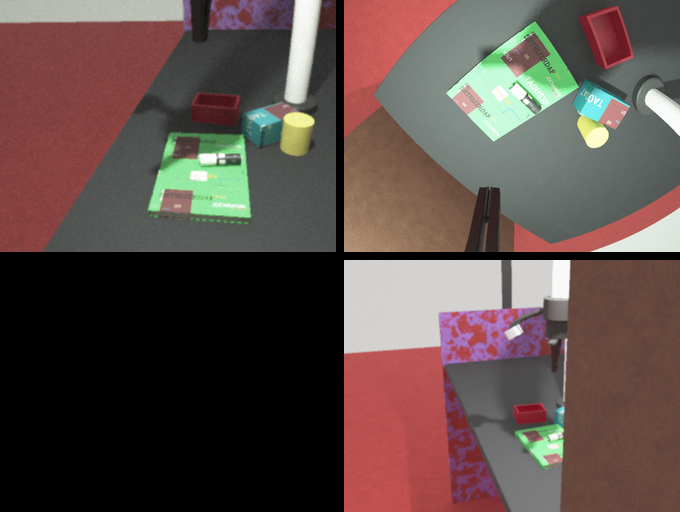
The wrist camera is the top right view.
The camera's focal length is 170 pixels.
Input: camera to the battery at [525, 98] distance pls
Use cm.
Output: 28.7 centimeters
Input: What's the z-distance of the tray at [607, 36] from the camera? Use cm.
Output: 24.6 centimeters
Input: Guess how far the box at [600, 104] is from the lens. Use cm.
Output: 26.9 centimeters
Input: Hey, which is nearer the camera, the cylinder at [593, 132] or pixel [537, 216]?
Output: The cylinder at [593, 132]
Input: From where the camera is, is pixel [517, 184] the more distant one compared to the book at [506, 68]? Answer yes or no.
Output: Yes
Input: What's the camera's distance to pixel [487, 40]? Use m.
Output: 0.264 meters
